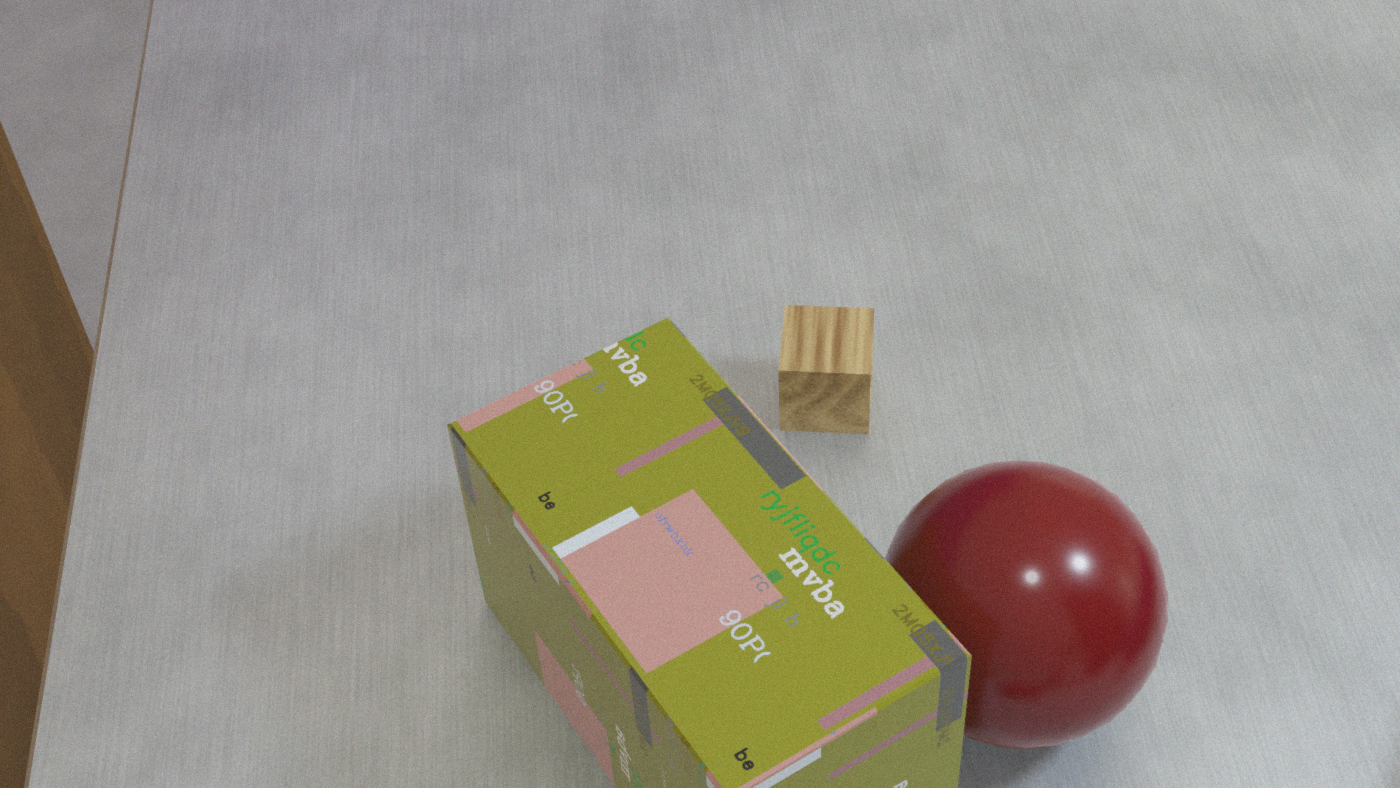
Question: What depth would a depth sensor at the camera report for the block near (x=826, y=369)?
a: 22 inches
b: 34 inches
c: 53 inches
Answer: a

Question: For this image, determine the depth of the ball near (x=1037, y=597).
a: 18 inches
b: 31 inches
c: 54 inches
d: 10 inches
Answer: a

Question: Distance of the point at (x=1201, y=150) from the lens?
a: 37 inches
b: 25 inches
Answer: b

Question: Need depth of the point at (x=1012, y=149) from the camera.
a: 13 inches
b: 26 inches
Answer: b

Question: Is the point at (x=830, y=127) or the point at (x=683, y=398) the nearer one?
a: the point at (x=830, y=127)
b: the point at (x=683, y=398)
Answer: b

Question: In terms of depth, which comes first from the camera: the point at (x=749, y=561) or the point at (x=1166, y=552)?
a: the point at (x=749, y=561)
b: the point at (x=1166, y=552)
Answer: a

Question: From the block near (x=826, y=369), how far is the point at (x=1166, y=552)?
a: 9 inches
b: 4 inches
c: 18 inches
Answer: b

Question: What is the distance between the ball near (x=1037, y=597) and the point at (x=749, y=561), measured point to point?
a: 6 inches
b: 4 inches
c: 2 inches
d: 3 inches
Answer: d

